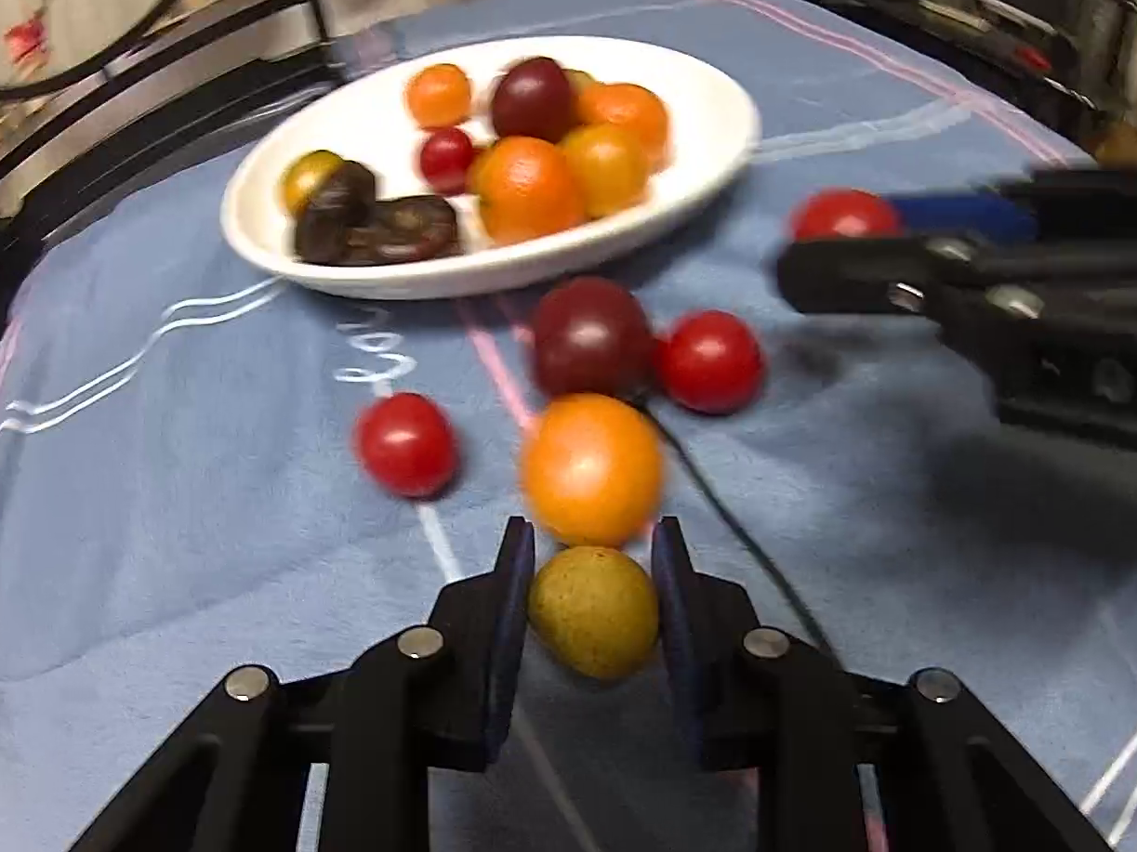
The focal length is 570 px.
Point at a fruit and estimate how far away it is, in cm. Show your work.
Position in the image: (590, 456)
Edges: (521, 470), (663, 470)
Size in the image = 663 − 521 = 142 px
Actual size ≈ 3.3 cm
Depth = focal length × actual size ÷ size in the image = 570 × 3.3 ÷ 142 = 13.2 cm
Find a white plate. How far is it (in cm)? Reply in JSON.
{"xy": [363, 121], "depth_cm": 29.7}
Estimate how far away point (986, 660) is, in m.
0.109
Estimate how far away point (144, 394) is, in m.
0.189
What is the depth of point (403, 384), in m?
0.182
